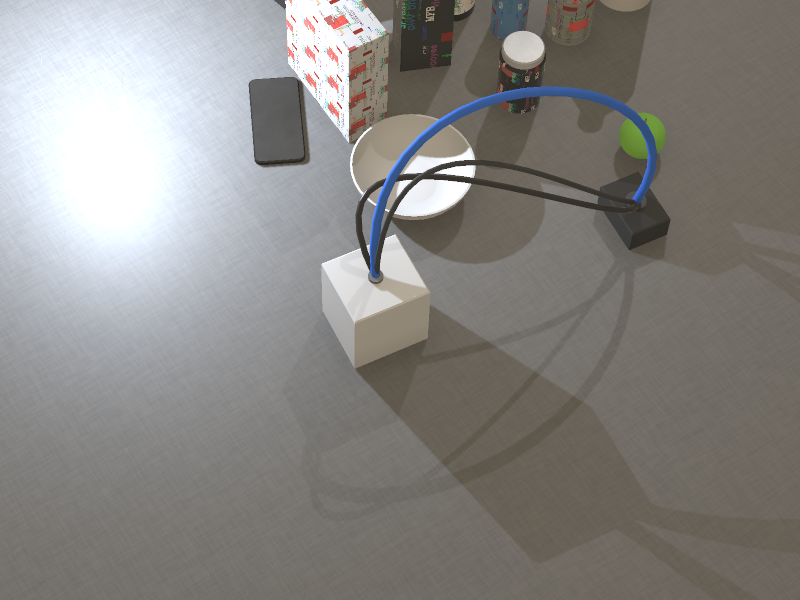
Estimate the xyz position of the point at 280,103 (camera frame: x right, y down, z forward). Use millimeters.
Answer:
(-170, -279, 2802)

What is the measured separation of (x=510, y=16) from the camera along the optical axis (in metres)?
2.828

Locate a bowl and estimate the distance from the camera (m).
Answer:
(388, 148), 2.757 m

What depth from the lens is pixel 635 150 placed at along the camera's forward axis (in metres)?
2.737

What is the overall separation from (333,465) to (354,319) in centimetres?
18.9

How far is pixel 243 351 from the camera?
2595mm

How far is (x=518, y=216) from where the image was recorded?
8.916 feet

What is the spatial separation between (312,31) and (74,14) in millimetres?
412

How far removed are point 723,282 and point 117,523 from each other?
0.871m

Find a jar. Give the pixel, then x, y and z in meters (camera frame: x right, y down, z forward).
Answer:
[521,69], at (0.168, -0.319, 2.726)

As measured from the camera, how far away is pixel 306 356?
8.508ft

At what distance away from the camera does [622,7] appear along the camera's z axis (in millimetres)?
2907

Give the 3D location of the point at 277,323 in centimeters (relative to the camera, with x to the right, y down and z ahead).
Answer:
(-16.3, 3.1, 261.9)

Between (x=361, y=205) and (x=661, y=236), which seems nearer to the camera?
(x=361, y=205)

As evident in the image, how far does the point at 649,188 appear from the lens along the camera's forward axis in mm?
2698

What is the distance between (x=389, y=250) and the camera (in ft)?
8.343

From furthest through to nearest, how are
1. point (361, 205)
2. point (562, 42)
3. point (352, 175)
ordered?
point (562, 42) → point (352, 175) → point (361, 205)

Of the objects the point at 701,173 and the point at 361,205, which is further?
the point at 701,173

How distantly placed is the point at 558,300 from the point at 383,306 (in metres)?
0.277
